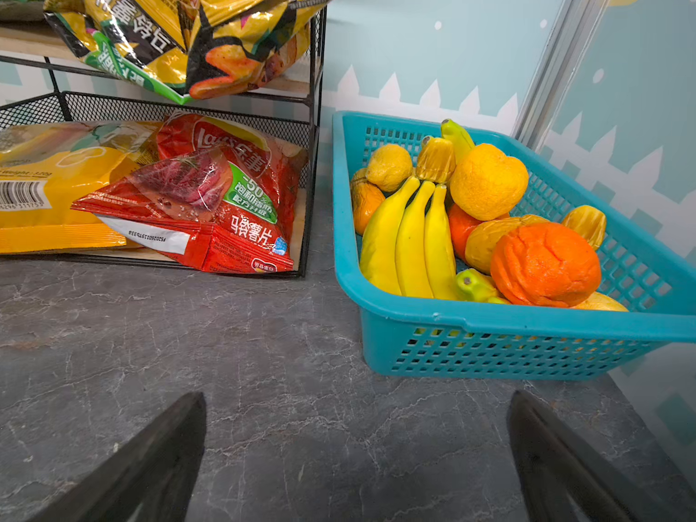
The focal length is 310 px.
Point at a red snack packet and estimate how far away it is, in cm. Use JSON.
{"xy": [205, 206], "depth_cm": 25.9}
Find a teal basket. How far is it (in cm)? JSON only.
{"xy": [423, 336], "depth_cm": 18.4}
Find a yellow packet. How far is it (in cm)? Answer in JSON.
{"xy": [1, 191], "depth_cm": 22.8}
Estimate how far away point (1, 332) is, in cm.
22.0
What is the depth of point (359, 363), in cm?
24.3
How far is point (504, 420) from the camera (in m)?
0.224
